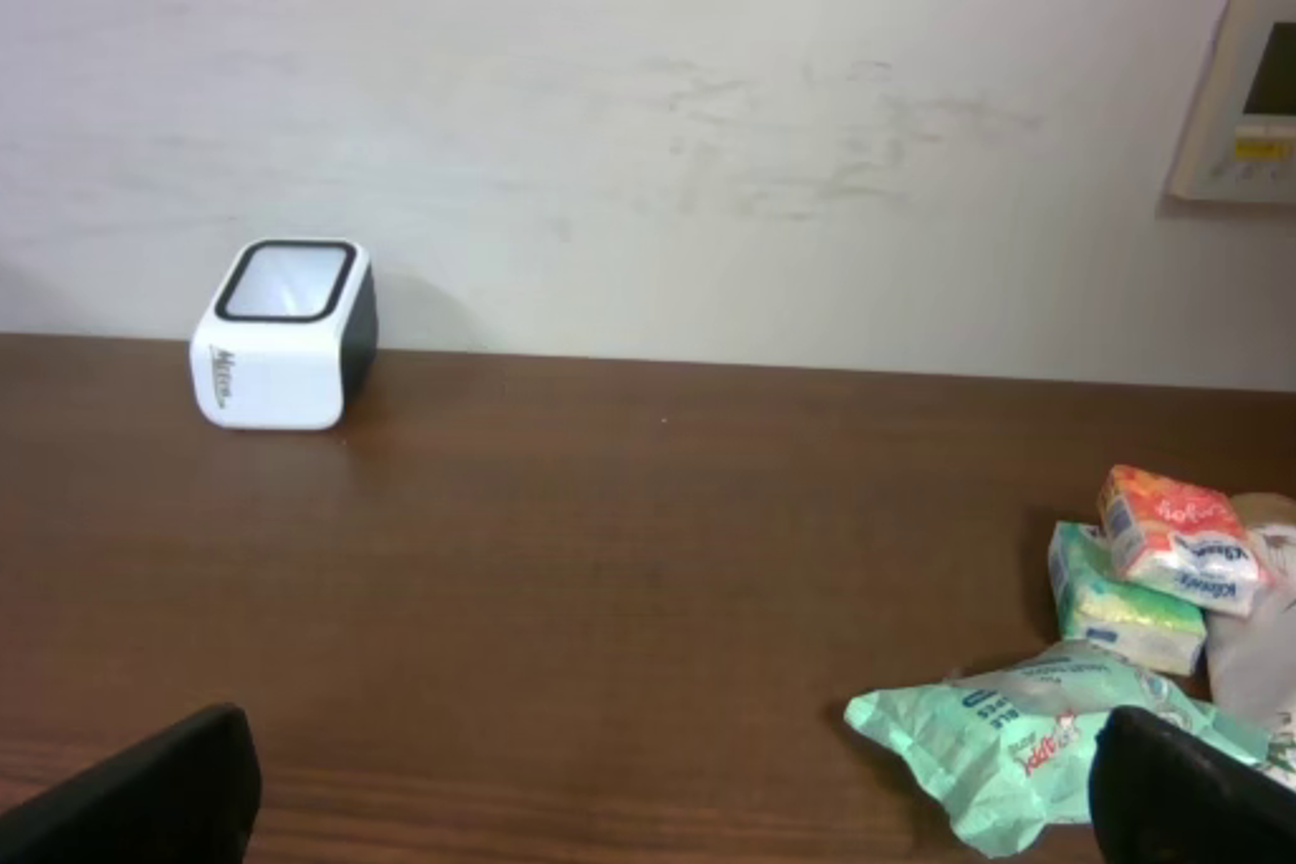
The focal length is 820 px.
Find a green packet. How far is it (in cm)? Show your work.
Pixel: (991, 733)
Edges: (1038, 657), (1081, 823)
Span in the image = √((1081 - 1038)² + (823 - 657)²) = 171 px
Real span ≈ 5.5 cm
Distance from the camera = focal length · real span / span in the image = 820 · 5.5 / 171 = 26.4 cm
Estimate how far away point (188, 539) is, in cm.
40.8
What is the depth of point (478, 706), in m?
0.323
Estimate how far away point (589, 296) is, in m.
0.606
